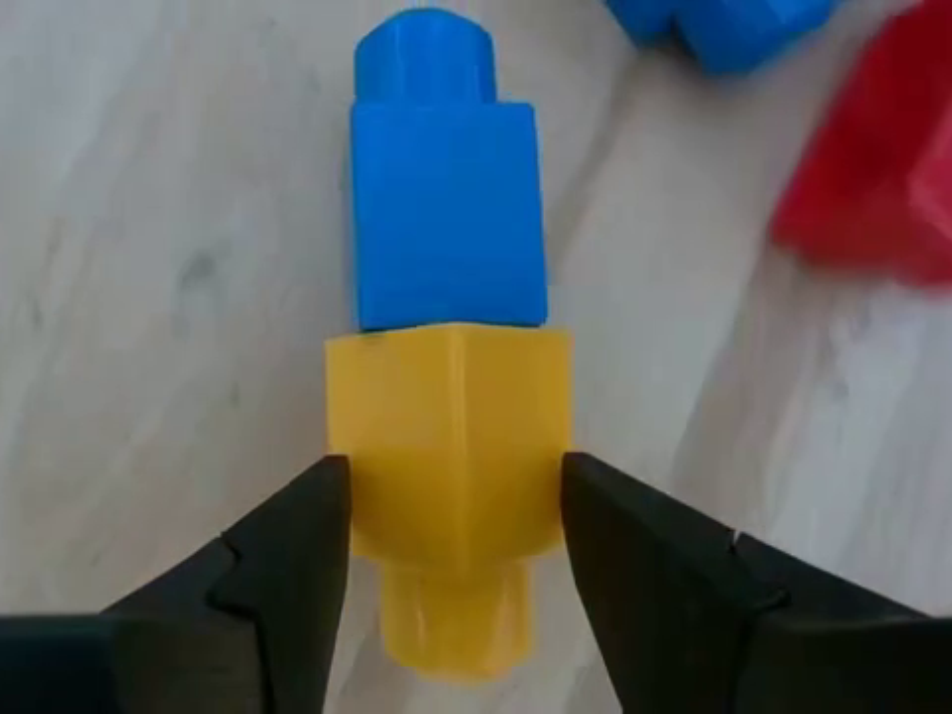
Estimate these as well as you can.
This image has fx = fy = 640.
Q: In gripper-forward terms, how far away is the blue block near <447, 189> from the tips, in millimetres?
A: 11 mm
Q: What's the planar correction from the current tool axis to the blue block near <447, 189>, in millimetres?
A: left 1 mm and up 46 mm
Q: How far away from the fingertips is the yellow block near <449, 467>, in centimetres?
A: 1.2 cm
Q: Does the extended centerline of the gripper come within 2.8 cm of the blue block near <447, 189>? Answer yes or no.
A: no
